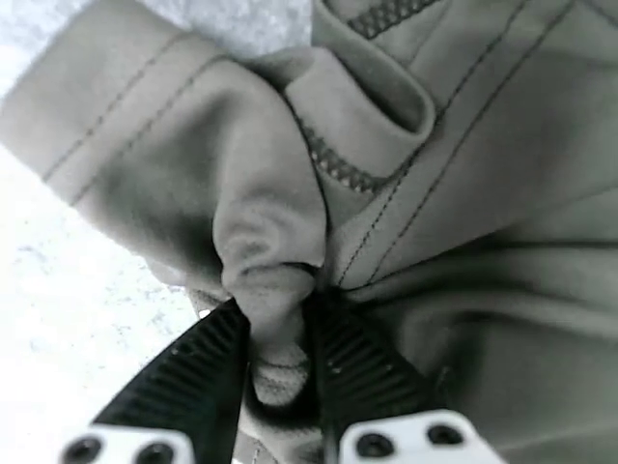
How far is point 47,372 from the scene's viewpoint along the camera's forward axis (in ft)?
0.472

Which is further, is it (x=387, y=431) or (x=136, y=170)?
(x=136, y=170)

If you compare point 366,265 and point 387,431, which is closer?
point 387,431

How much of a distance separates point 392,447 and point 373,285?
7.1 centimetres

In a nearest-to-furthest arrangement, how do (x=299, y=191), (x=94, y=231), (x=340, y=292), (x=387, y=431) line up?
(x=387, y=431) < (x=94, y=231) < (x=299, y=191) < (x=340, y=292)

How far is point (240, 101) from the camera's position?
0.127 m

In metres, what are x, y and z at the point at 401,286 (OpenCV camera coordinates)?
(0.038, 0.022, 0.160)

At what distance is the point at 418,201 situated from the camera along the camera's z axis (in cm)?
14.6

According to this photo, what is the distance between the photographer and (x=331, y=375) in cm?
11.9

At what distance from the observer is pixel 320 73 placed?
0.422 feet

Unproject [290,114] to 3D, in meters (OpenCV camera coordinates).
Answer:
(-0.002, -0.034, 0.132)

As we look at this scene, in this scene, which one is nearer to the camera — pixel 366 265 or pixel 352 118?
pixel 352 118

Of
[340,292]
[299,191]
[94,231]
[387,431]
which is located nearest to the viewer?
[387,431]

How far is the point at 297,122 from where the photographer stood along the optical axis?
134 mm

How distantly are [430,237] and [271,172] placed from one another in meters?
0.059

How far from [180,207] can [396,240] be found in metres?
0.074

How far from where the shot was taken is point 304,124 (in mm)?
134

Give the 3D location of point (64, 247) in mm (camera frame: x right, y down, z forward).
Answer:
(-63, 6, 119)

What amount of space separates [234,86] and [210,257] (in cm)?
6.0

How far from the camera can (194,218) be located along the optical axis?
148 millimetres

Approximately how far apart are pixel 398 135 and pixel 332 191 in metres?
0.027

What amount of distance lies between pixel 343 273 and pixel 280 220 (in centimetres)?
3.5

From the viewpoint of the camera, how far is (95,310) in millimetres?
131
